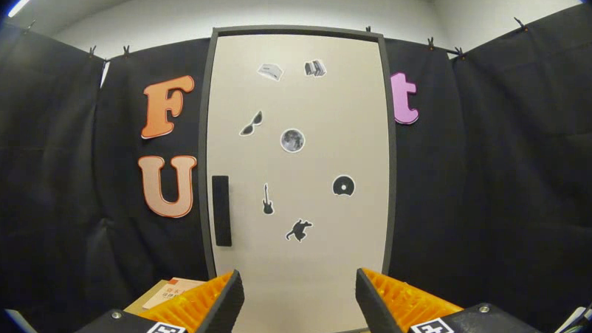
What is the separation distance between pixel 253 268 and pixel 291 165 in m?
0.244

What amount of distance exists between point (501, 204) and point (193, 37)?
195.4 cm

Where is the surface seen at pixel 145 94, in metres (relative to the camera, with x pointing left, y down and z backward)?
(0.834, -0.463, -1.106)

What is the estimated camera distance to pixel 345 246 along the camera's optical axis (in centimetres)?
44.4

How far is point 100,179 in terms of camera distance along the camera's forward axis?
1.056m

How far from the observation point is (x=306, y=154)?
443mm

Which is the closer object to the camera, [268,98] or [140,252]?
[268,98]

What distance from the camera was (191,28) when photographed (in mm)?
1166

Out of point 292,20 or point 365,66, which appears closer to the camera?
point 365,66

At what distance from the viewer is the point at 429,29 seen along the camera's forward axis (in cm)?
120.9

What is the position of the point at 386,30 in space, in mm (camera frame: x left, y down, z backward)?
(-554, -971, -1199)

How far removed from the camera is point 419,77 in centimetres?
107.6

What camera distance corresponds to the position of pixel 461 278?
906mm

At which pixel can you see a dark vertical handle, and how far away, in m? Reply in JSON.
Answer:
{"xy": [221, 210], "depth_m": 0.421}

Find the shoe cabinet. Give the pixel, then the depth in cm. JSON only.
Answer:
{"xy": [297, 185], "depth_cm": 44.1}

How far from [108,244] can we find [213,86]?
1211mm

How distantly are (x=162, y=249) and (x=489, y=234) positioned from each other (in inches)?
65.77

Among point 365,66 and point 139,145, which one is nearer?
point 365,66

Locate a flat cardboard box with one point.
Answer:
(172,292)

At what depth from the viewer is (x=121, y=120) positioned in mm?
1095
